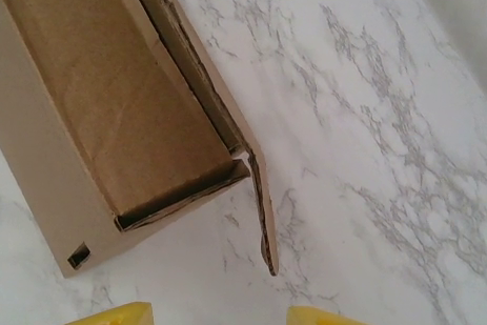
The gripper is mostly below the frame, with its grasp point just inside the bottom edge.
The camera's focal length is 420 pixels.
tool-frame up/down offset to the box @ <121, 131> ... 2.6 cm up.
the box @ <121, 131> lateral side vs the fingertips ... Left.
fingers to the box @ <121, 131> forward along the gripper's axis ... 5.4 cm.
